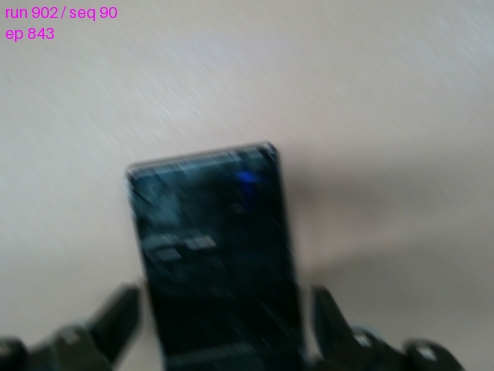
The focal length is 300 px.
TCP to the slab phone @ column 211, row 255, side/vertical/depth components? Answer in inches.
0.3 inches to the left, 1.2 inches up, 0.9 inches back.
